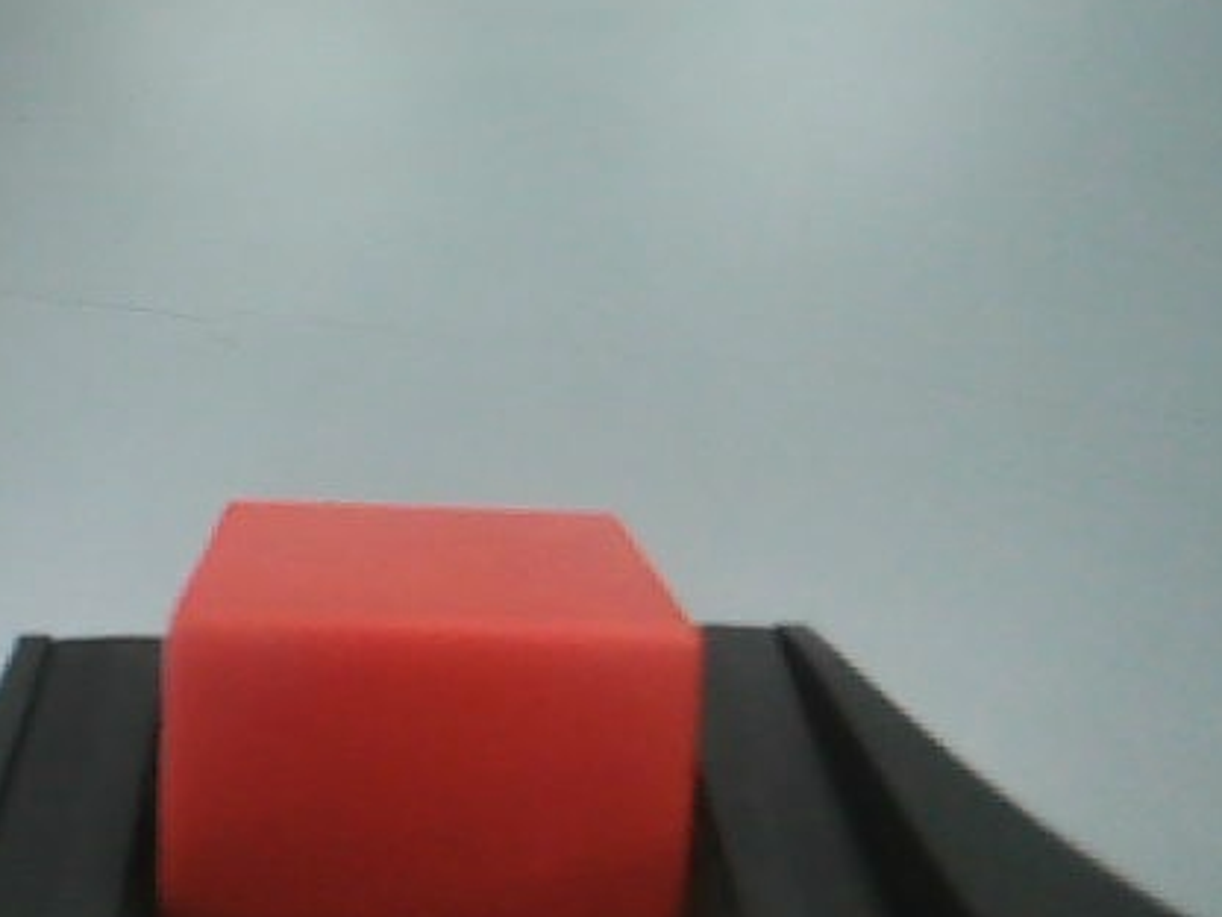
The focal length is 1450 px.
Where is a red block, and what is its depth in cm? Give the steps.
Position in the image: (427, 783)
Endpoints: (160, 796), (691, 796)
Apparent size = 691 - 160 = 531 px
Actual size ≈ 3.6 cm
Depth = focal length * actual size / apparent size = 1450 * 3.6 / 531 = 9.8 cm
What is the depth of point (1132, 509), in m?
1.179
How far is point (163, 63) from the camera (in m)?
1.767
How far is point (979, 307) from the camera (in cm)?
134.4
